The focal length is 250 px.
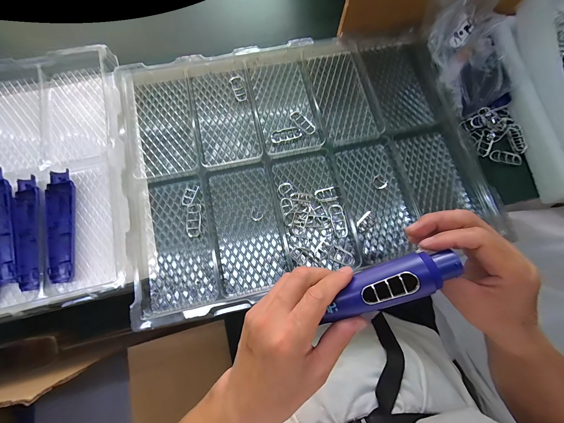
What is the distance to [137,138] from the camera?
422 millimetres

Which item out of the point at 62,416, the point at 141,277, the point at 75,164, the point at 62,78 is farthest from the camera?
the point at 62,416

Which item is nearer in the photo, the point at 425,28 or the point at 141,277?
the point at 141,277

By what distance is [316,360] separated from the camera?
0.694ft

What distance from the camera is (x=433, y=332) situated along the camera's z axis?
48.1cm

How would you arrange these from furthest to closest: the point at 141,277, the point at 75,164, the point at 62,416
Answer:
the point at 62,416 → the point at 75,164 → the point at 141,277

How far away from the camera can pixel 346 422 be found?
29.4 centimetres

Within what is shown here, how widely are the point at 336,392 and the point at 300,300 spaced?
189mm

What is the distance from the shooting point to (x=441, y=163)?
0.424 m

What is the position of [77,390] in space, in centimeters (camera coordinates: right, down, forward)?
(-48.0, 42.1, 59.0)

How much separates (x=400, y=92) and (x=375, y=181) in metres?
0.193

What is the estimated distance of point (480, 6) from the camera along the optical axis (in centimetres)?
44.3

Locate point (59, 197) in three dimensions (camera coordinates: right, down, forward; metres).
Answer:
(-0.344, -0.021, 0.386)

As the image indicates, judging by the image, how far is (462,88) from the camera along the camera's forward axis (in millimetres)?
433

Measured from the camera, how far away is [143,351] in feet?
1.518

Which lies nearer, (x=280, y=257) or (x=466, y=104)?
(x=280, y=257)

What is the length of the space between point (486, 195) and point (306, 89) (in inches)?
13.46

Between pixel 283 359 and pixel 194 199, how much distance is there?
0.282 m

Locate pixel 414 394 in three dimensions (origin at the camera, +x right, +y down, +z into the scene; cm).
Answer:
(16.7, 23.1, 31.6)

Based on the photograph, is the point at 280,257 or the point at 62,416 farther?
the point at 62,416

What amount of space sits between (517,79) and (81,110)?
0.757 meters

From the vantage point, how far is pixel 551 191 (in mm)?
397

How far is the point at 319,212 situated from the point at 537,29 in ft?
1.706
